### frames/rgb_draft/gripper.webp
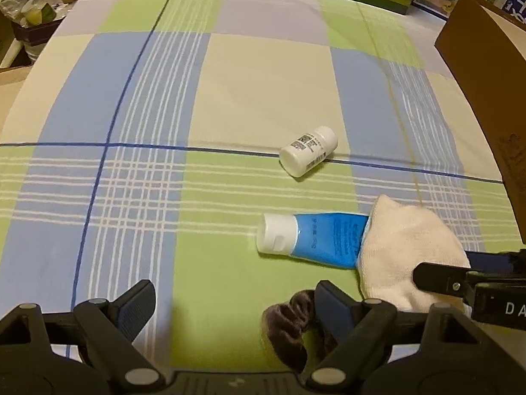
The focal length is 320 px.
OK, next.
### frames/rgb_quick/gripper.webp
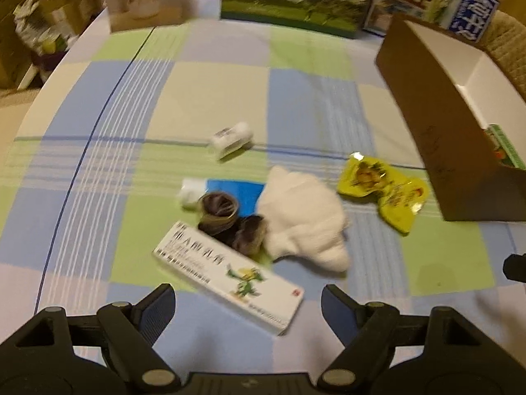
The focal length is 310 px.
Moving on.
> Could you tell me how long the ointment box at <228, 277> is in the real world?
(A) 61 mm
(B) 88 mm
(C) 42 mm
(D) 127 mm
D
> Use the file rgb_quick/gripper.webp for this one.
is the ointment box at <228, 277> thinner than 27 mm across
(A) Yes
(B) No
B
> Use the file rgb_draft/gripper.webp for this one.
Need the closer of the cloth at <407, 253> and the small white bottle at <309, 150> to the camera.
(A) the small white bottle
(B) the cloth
B
